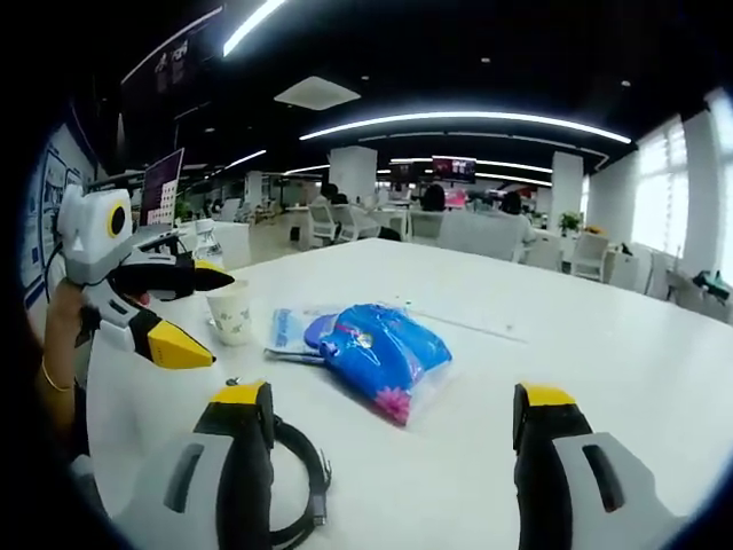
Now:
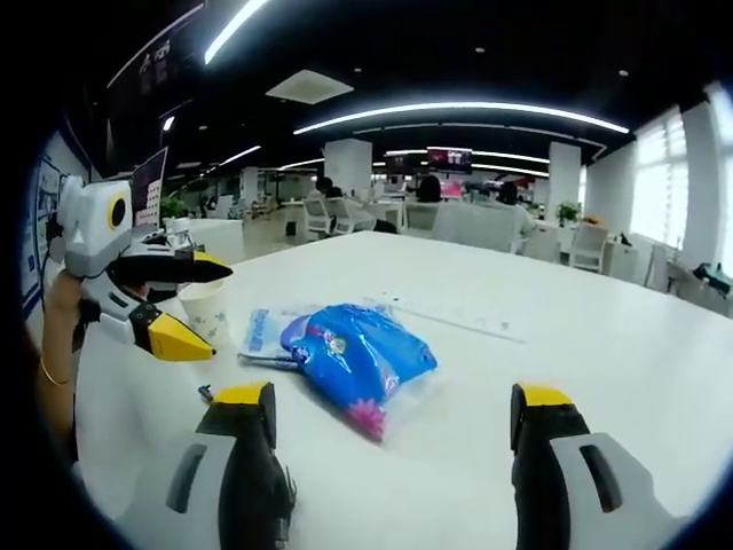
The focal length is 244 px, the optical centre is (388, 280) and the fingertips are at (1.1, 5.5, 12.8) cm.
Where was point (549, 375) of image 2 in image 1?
[552, 376]
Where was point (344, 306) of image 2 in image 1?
[369, 305]
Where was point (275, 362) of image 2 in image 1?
[301, 357]
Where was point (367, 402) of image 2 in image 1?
[393, 390]
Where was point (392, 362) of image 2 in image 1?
[416, 353]
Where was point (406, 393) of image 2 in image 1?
[426, 382]
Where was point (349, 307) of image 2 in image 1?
[374, 307]
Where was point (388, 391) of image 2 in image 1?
[415, 377]
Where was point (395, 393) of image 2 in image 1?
[418, 381]
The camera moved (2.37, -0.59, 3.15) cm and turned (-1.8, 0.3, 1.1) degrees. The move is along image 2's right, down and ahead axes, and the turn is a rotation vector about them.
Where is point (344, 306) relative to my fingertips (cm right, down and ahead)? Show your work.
In image 1: (369, 305)
Lens distortion: small
Corrected for the turn = (369, 305) rotated by (1.8, -0.3, -1.1) degrees = (368, 298)
Shift in x = 368 − 344 = 24 px
Pixels from centre = 368 − 388 = -20 px
Depth = (focal length × move right − pixels from centre × move ahead) / shift = (244 × 2.37 − (-20) × 3.15) / 24 = (578.28 − (-63)) / 24 = 641.28 / 24 = 26.7 cm
Right of the camera ≈ -5.0 cm
Down from the camera ≈ 2.9 cm
From the fingertips = (right, down, depth) − fingertips = (-5.0, 2.9, 26.7) − (1.1, 5.5, 12.8) = (-6.1, -2.6, 13.9) cm
Between the fingers? no
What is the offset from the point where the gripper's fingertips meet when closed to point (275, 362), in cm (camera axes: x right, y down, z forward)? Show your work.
In image 1: (301, 357)
Lens distortion: too large to triangulate
Estimated depth ≈ 25.3 cm
Right of the camera ≈ -13.4 cm
Down from the camera ≈ 9.7 cm
From the fingertips = (right, down, depth) − fingertips = (-13.4, 9.7, 25.3) − (1.1, 5.5, 12.8) = (-14.5, 4.2, 12.5) cm
Between the fingers? no
